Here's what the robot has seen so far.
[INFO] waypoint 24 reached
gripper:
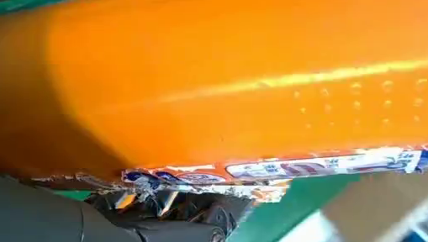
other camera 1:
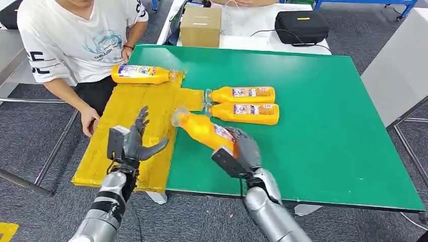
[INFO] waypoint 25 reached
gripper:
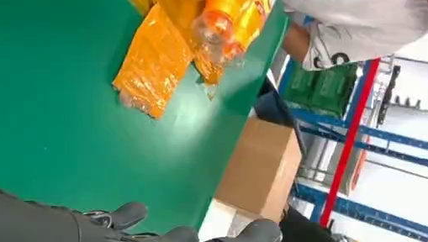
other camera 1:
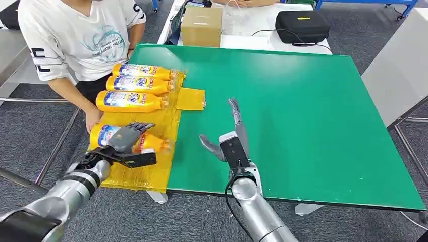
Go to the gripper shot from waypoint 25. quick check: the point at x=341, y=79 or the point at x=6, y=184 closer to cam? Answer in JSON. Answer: {"answer": "point at x=6, y=184"}
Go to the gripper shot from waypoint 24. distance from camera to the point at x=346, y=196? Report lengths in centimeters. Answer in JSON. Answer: {"answer_cm": 78.1}
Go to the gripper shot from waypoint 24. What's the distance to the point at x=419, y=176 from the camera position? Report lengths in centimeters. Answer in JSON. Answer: {"answer_cm": 74.6}
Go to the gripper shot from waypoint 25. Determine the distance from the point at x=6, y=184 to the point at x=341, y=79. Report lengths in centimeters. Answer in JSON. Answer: {"answer_cm": 280.6}
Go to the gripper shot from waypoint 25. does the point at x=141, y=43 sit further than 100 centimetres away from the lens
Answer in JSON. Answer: {"answer": false}
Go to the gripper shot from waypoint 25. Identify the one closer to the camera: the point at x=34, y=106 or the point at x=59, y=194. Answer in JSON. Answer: {"answer": "point at x=34, y=106"}
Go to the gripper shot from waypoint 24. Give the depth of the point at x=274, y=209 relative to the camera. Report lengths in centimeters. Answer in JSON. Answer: {"answer_cm": 63.5}
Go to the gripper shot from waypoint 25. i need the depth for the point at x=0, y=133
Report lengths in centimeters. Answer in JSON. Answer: {"answer_cm": 32.6}
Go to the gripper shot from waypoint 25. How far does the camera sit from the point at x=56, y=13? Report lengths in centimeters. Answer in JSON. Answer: {"answer_cm": 35.7}
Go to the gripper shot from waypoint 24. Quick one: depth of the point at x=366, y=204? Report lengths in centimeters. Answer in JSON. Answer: {"answer_cm": 76.0}
